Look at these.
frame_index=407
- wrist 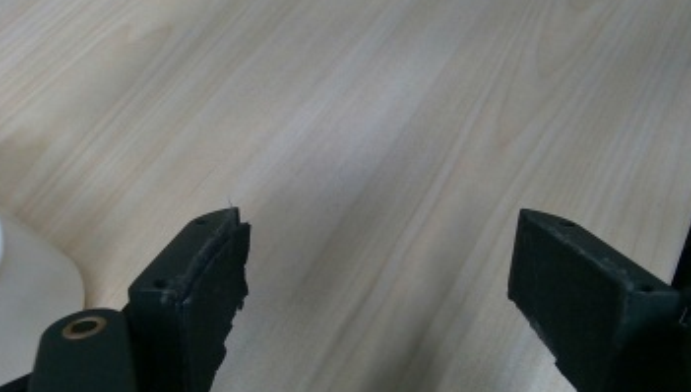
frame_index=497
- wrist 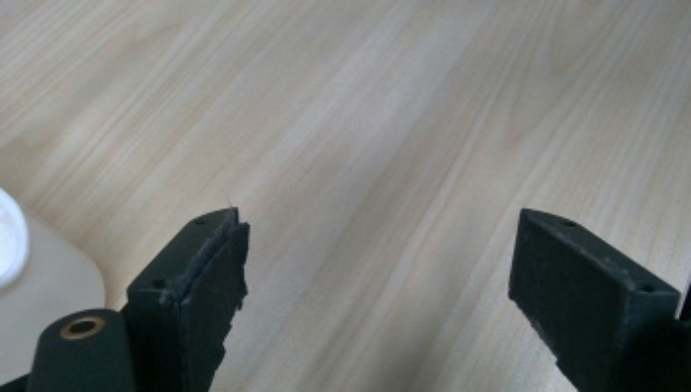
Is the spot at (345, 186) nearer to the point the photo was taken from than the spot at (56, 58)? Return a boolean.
true
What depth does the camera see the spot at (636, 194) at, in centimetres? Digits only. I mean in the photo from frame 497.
15.5
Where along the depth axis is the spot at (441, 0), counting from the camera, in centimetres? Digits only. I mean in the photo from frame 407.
20.8
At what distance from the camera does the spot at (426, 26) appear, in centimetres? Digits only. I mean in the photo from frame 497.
19.8
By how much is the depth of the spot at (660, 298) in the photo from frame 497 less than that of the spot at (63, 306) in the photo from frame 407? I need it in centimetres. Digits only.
7.4
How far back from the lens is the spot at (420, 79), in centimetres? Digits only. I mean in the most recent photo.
18.5
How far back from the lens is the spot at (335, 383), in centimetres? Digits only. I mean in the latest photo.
13.6
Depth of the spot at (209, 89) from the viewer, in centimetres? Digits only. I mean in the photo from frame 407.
19.5
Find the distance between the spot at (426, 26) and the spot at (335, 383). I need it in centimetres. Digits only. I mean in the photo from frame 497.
15.7
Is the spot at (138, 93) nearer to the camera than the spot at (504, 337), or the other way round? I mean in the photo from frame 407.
spot at (504, 337)
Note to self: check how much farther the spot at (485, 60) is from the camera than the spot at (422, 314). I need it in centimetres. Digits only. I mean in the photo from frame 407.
4.6
